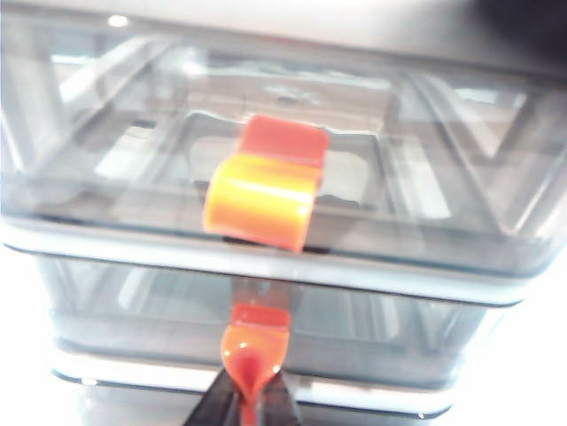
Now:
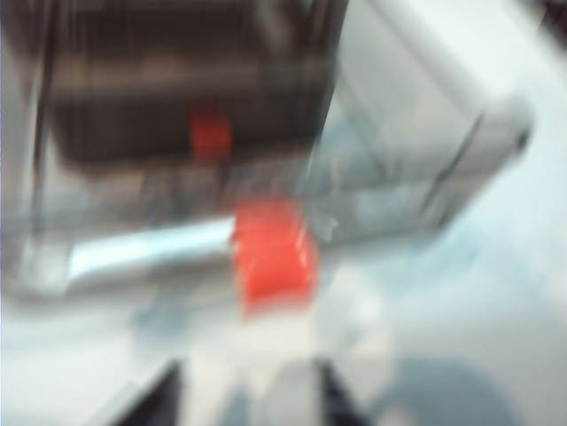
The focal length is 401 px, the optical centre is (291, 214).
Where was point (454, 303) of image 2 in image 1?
out of view
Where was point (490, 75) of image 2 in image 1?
out of view
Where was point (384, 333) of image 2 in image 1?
out of view
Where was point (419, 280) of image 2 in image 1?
out of view
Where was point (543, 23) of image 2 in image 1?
out of view
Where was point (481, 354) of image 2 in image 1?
out of view
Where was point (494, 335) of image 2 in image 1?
out of view
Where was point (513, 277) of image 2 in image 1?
out of view
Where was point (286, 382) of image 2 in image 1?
out of view
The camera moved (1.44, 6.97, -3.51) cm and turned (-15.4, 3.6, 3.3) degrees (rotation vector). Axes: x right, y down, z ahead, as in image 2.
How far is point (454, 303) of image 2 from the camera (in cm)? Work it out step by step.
Match in image 1: out of view, so can't triangulate
Depth ~ 17.4 cm
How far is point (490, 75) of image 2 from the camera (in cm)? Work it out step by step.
Match in image 1: out of view, so can't triangulate
Depth ~ 30.3 cm
